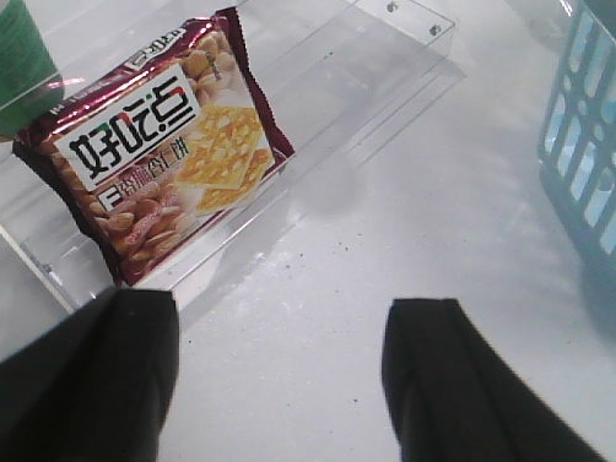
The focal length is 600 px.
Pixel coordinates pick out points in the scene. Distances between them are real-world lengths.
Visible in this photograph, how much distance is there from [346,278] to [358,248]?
0.024 meters

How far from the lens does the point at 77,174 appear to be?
313 mm

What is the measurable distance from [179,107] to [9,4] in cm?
9.8

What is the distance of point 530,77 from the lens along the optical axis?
0.475 m

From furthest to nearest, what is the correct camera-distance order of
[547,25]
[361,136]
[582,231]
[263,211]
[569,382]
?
[547,25] → [361,136] → [263,211] → [582,231] → [569,382]

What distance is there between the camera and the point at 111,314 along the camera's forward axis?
0.347 ft

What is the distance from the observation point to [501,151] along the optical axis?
43.9 cm

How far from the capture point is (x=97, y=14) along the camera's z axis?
543 millimetres

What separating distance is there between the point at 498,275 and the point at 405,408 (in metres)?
0.308

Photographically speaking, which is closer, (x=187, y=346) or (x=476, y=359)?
(x=476, y=359)

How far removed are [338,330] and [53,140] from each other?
196 mm

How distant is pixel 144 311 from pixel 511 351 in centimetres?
30.0

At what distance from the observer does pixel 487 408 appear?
0.280 ft

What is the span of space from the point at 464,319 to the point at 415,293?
28.0 cm

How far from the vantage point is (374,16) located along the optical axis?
1.717ft

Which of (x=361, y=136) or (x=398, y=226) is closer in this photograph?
(x=398, y=226)

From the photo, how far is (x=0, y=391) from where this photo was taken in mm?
78

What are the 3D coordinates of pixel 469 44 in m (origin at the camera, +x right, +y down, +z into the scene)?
(0.134, -0.155, 0.499)

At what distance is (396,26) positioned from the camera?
1.690 ft

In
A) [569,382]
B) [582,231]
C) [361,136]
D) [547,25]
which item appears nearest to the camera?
[569,382]

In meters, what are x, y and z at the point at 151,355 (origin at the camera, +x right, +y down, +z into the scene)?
(-0.025, 0.020, 0.096)

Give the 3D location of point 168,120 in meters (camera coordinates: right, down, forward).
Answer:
(-0.079, -0.062, 0.335)

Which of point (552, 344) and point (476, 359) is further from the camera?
point (552, 344)
